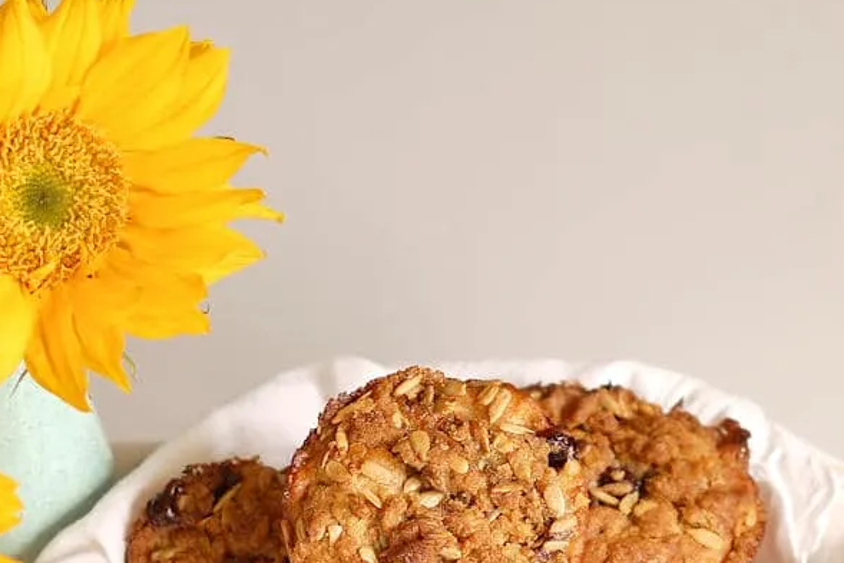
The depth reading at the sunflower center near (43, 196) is 24.0 in.
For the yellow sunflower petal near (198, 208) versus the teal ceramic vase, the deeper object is the teal ceramic vase.
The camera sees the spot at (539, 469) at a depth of 27.4 in.
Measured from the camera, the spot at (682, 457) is 29.2 in away.
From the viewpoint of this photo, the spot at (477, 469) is 27.3 in away.
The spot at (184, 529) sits 29.2 in from the camera.
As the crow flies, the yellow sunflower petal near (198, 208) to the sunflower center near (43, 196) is 1.5 in.
